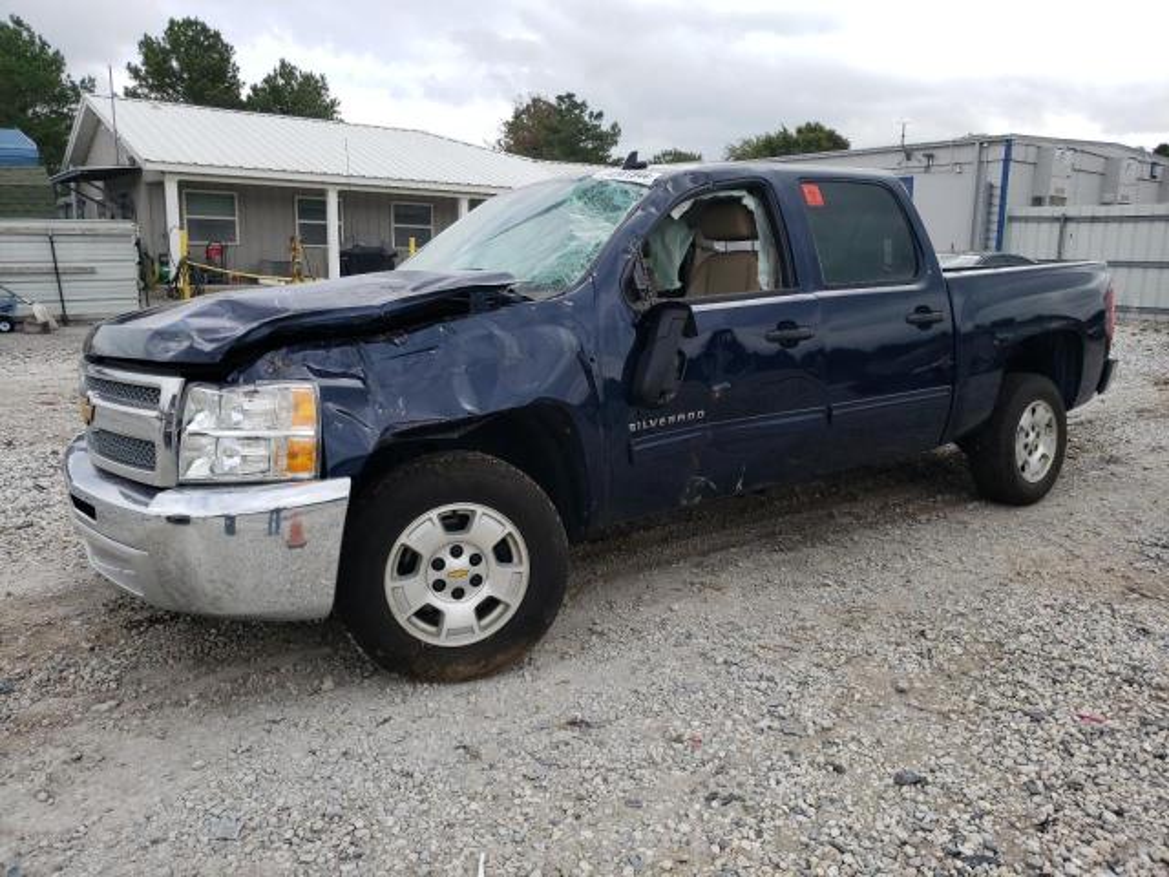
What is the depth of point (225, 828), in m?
2.66
